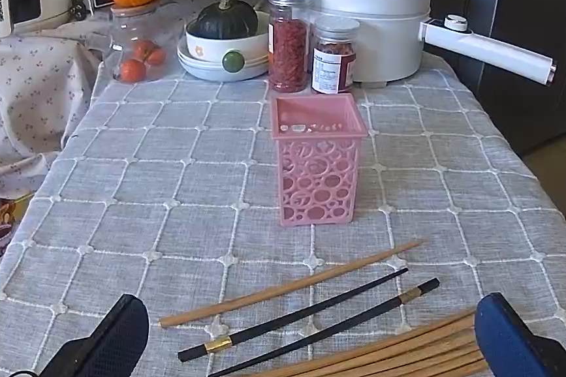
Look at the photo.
the pink perforated holder width estimate (millimetres)	68
farther target (the pink perforated holder, the squash at (228, 18))	squash
viewer distance to the thin wooden stick at (377, 257) (millimetres)	345
the pink perforated holder real-world length (millimetres)	122
spatial distance the thin wooden stick at (377, 257) to the pink perforated holder at (312, 136) (millimetres)	119
